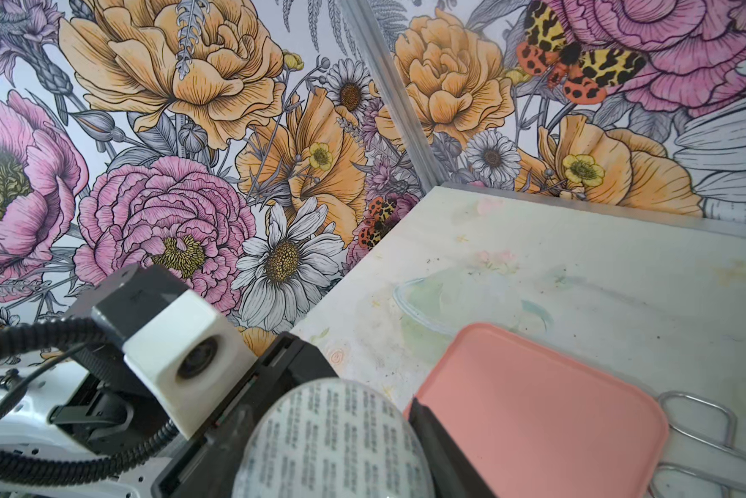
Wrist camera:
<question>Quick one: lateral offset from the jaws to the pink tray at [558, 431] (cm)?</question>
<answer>24.7 cm right</answer>
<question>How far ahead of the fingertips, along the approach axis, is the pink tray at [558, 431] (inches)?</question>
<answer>About 5.5 in</answer>
